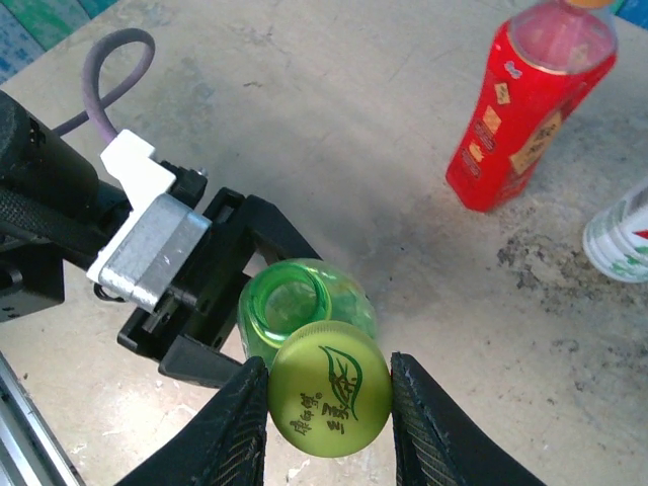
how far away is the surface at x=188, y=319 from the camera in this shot 21.0 centimeters
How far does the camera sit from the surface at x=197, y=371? 19.0 centimeters
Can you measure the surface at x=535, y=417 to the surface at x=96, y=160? 49.5 centimeters
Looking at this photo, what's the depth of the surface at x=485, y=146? 29.6 centimeters
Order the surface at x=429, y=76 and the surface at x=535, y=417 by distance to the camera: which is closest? the surface at x=535, y=417
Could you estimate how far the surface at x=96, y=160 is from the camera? 43.9 centimeters
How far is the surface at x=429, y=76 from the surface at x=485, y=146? 18.1 centimeters
